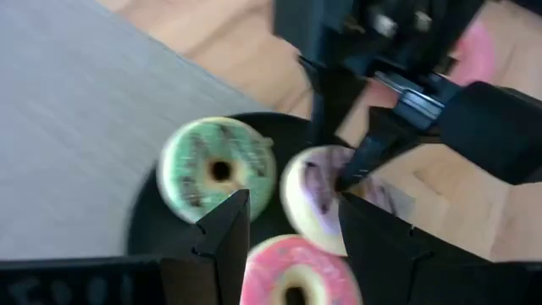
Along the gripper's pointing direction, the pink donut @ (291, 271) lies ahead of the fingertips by 4 cm.
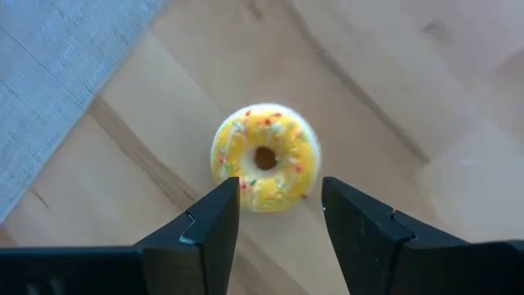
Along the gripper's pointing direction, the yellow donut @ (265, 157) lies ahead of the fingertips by 2 cm.
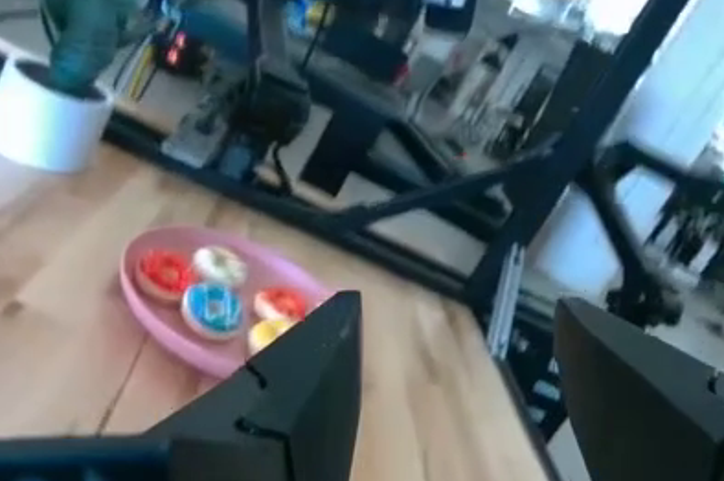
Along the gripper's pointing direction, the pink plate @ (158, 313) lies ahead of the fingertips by 29 cm.
